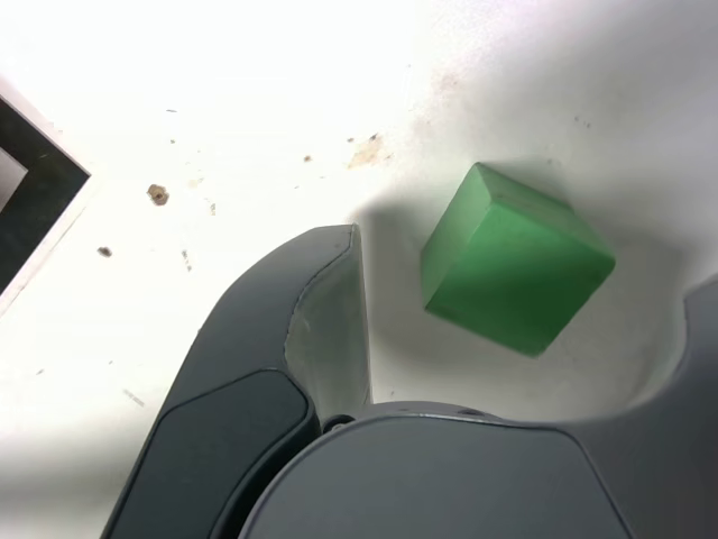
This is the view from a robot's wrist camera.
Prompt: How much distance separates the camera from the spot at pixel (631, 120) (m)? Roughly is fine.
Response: Approx. 0.14 m

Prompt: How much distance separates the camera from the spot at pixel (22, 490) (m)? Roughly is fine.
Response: Approx. 0.27 m

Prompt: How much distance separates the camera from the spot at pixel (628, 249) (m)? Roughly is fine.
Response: Approx. 0.16 m

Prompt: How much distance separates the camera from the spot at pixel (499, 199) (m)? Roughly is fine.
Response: Approx. 0.12 m

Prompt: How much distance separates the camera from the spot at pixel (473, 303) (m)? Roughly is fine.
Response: Approx. 0.13 m

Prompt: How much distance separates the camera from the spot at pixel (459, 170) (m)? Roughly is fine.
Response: Approx. 0.15 m

